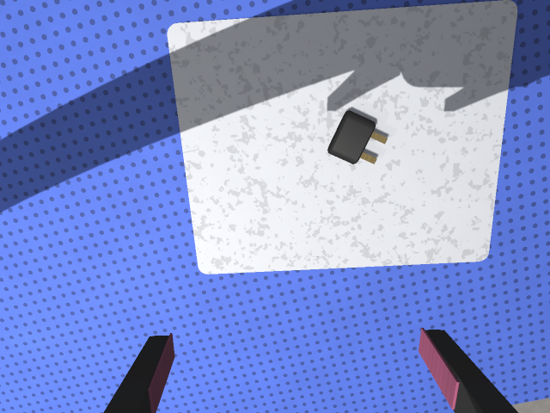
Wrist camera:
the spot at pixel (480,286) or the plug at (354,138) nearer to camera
The plug at (354,138) is nearer the lens.
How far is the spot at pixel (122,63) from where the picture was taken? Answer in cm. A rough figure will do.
It's roughly 36 cm from the lens.
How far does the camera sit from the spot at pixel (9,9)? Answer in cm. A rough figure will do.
It's about 35 cm away.
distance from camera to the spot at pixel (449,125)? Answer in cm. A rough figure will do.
It's roughly 37 cm from the lens.
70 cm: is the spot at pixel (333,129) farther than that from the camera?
no
